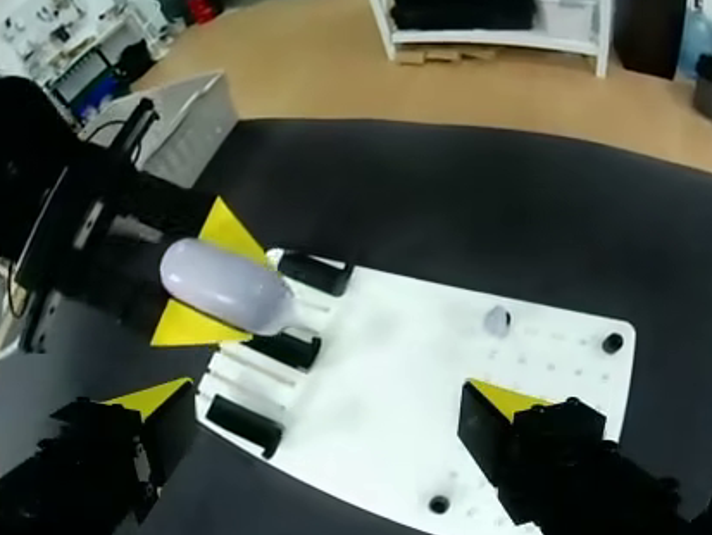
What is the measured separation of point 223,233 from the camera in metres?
0.144

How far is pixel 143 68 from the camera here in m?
3.215

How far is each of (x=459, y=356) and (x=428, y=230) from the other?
107 mm

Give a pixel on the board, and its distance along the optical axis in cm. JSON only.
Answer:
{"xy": [395, 427], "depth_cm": 21.3}

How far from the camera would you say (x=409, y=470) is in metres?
0.196

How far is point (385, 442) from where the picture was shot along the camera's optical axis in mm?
209

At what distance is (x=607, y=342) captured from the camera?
0.190 m

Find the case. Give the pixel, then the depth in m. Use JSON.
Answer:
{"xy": [228, 287], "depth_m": 0.118}

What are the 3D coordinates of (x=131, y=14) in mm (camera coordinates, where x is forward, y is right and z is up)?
(3022, -2699, 3089)

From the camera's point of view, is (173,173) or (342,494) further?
(173,173)

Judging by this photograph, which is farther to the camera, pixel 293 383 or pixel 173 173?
pixel 173 173

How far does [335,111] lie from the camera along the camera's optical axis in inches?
65.99

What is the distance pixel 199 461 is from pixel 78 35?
15.693 ft

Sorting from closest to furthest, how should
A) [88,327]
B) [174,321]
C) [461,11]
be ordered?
[174,321] < [88,327] < [461,11]

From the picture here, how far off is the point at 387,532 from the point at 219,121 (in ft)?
1.581

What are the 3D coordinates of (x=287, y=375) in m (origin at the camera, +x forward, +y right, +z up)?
(0.251, -0.049, -0.077)

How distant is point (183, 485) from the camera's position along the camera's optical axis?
0.755 ft

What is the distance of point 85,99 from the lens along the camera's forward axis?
2.555 meters

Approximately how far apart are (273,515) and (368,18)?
2.809 m
